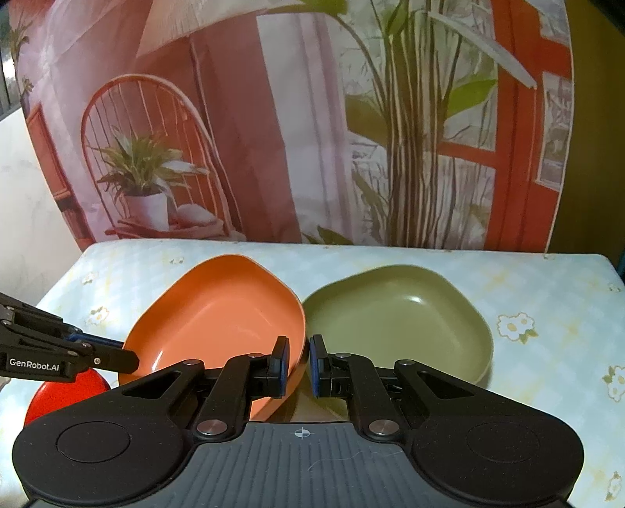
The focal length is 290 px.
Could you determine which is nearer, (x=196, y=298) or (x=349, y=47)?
(x=196, y=298)

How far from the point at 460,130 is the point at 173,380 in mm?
360

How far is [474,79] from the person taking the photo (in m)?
0.229

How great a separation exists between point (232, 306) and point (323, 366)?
0.393 feet

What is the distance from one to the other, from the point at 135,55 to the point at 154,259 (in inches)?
14.05

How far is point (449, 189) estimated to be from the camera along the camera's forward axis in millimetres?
325

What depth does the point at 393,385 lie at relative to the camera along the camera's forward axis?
82 millimetres

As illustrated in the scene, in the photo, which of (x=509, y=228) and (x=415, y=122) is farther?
(x=509, y=228)

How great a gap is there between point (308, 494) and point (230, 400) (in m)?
0.035

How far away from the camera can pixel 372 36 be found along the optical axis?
24.1 centimetres

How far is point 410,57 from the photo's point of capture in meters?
0.241

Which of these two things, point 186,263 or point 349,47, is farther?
point 186,263

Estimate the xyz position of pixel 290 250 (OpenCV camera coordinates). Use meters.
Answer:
(-0.014, -0.031, 0.392)

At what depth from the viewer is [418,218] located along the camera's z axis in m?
0.378

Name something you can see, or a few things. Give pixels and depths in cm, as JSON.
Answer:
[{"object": "green plate", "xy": [398, 321], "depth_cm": 24.8}]

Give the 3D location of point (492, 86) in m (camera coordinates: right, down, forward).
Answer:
(0.216, -0.210, 0.224)

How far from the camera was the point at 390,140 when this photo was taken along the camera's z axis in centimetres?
32.2

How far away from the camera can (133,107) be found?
39.5cm
